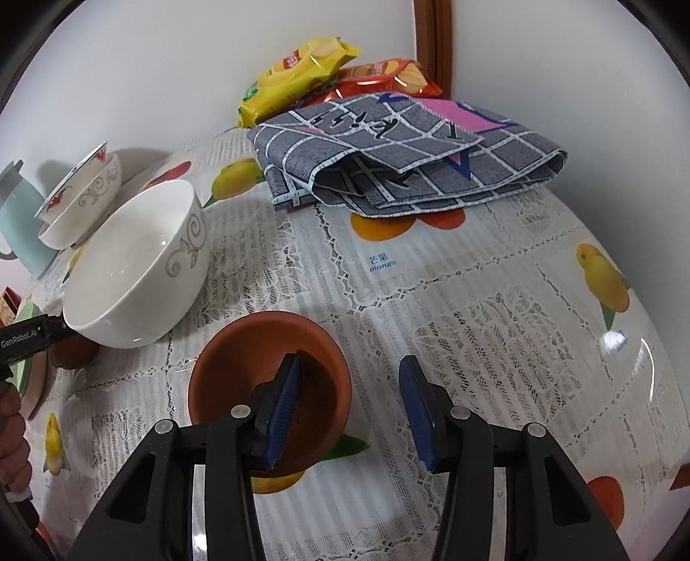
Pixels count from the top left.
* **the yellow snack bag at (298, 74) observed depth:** 24.5 cm.
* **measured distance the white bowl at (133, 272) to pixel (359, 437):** 20.2 cm.
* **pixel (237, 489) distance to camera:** 4.3 cm.
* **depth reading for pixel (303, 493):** 9.4 cm.
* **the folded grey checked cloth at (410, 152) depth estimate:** 17.7 cm.
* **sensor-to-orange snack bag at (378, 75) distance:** 26.2 cm.
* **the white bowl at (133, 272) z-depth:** 16.0 cm.
